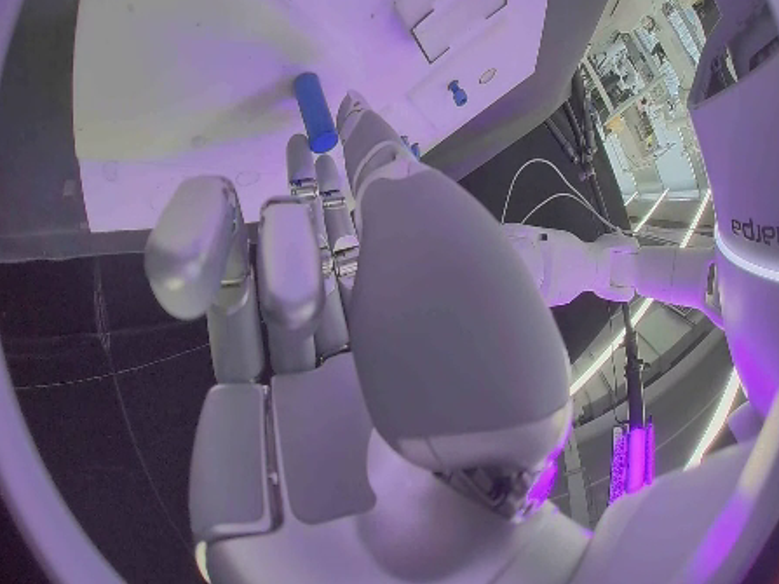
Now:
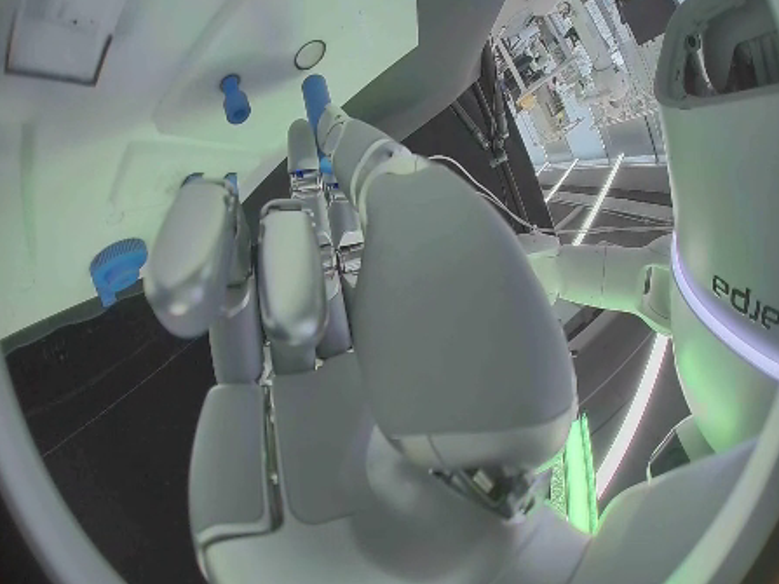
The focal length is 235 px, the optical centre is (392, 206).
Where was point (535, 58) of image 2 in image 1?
[623, 77]
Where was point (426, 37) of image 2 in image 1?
[539, 64]
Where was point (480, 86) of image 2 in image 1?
[570, 105]
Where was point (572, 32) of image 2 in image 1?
[658, 48]
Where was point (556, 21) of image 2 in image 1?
[642, 36]
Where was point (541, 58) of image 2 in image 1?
[629, 76]
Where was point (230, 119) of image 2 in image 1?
[452, 103]
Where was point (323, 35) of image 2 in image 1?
[489, 66]
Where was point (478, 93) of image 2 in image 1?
[568, 112]
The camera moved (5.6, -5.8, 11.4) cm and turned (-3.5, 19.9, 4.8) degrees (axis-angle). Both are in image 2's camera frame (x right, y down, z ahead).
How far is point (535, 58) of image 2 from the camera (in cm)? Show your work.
Match in image 1: (623, 77)
Lens distortion: too large to triangulate
Depth by eye: about 272.7 cm
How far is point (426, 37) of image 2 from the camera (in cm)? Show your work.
Match in image 1: (539, 64)
Lens distortion: too large to triangulate
Depth by eye: about 21.6 cm
